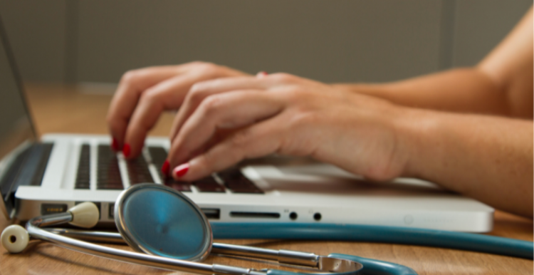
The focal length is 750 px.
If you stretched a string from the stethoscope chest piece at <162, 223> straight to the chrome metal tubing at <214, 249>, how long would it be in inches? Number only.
1.0
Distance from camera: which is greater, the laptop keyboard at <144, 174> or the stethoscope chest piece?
laptop keyboard
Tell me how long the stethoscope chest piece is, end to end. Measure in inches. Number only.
1.8
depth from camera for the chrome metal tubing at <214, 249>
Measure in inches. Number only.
13.0
